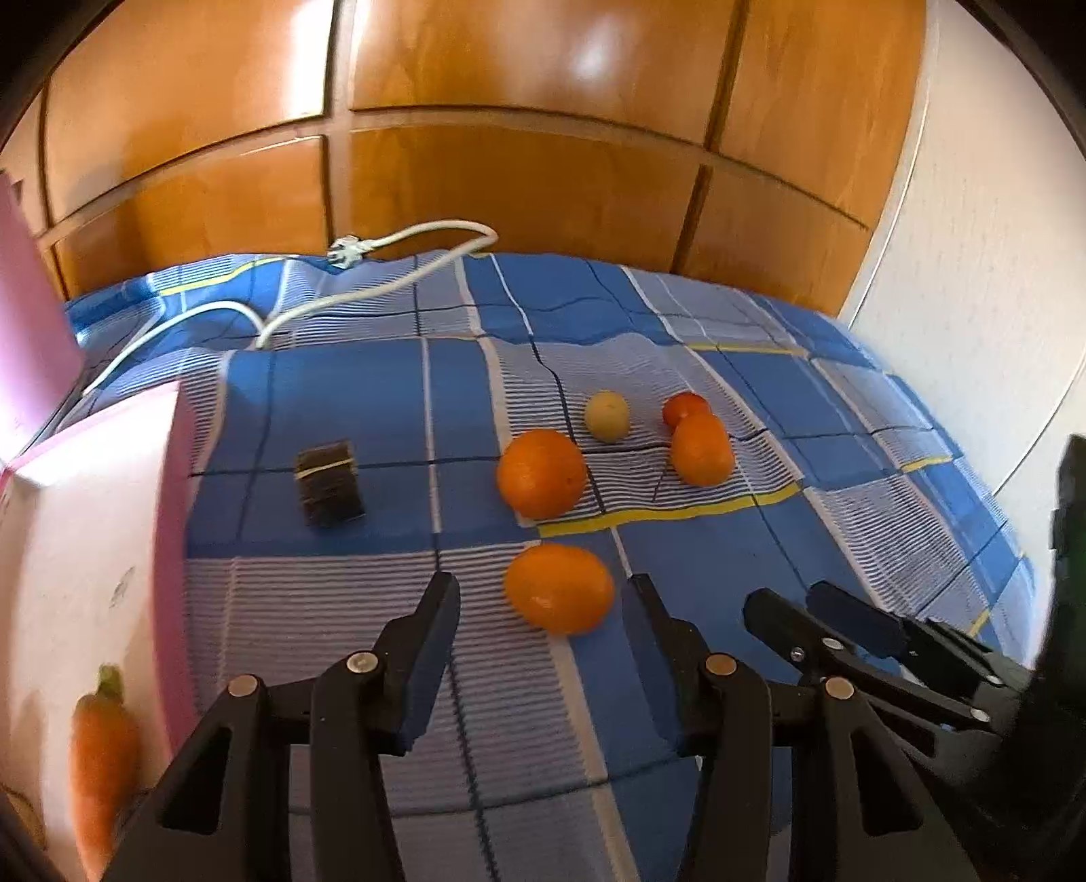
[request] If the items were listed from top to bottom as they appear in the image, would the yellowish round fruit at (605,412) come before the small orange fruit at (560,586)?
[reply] yes
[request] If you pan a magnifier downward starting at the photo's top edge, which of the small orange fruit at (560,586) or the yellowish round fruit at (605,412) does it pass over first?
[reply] the yellowish round fruit
